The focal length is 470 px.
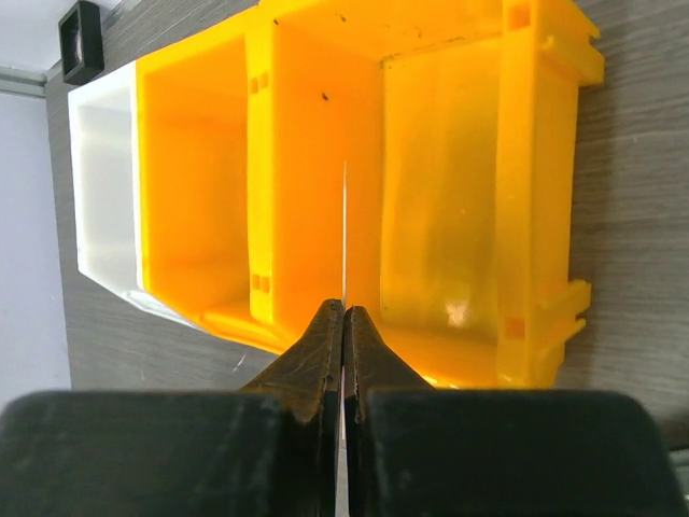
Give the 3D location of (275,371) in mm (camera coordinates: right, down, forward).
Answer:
(-13, 21, 89)

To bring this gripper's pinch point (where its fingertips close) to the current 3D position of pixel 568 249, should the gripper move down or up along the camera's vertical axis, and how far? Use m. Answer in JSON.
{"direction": "up", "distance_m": 0.021}

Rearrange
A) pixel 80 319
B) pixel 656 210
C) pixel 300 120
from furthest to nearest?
pixel 80 319
pixel 300 120
pixel 656 210

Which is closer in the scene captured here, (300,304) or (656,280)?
(656,280)

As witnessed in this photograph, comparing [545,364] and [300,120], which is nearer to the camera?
[545,364]

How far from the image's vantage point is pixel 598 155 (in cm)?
18.5

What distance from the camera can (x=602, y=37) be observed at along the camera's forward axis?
18.0cm

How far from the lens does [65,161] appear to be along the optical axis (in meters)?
0.609

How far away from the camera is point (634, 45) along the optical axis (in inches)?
6.83

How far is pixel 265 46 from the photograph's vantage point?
19.9cm

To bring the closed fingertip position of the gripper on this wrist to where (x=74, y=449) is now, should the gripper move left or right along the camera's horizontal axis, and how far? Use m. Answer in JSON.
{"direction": "left", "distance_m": 0.018}

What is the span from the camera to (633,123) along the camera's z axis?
17.5cm

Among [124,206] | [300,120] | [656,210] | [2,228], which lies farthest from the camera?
[2,228]

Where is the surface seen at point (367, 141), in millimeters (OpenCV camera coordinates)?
(12, -61, 242)

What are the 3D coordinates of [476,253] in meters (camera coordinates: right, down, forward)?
(0.063, -0.002, 0.221)

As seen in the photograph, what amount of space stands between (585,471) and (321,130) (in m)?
0.205

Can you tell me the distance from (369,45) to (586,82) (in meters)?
0.099

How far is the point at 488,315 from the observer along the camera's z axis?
0.219m

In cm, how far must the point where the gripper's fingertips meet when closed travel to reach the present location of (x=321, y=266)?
8.0

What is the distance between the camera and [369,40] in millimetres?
215

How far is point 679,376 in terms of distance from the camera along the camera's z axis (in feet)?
0.562

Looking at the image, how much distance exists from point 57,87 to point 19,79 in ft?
0.337

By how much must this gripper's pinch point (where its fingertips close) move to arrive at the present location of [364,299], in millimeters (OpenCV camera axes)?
(11, 5, 102)

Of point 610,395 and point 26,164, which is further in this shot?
point 26,164

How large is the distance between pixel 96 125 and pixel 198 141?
10.8 cm

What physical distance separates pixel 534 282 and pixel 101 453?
13.3 centimetres

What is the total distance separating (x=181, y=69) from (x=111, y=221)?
15.4cm
